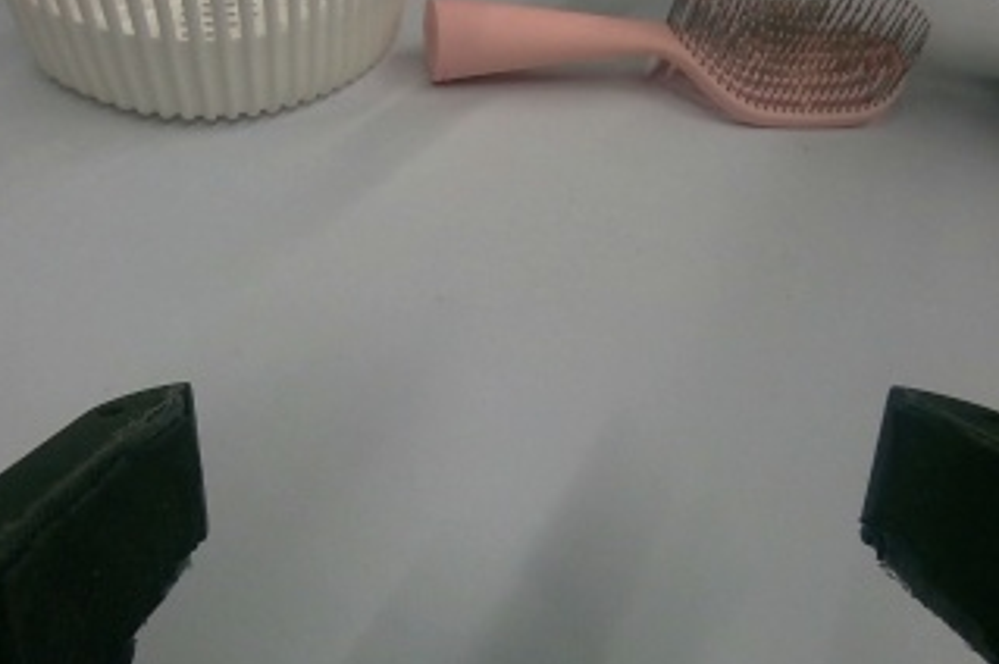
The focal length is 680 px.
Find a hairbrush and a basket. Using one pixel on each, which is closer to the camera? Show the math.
Hairbrush: at (797, 61), depth: about 31.1 cm
Basket: at (170, 51), depth: about 20.8 cm
Compare the depths: 20.8 < 31.1
Closer: basket
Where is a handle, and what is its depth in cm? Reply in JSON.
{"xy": [490, 39], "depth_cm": 25.8}
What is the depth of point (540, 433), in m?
0.178
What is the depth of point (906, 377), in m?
0.213
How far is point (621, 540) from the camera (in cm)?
16.3
